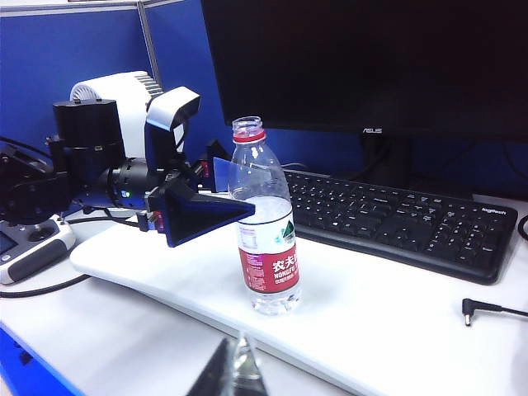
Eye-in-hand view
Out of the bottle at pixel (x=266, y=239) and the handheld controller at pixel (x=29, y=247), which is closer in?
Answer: bottle
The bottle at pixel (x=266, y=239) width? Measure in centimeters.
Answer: 5.1
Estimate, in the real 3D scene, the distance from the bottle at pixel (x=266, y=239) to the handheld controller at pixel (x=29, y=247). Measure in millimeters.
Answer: 517
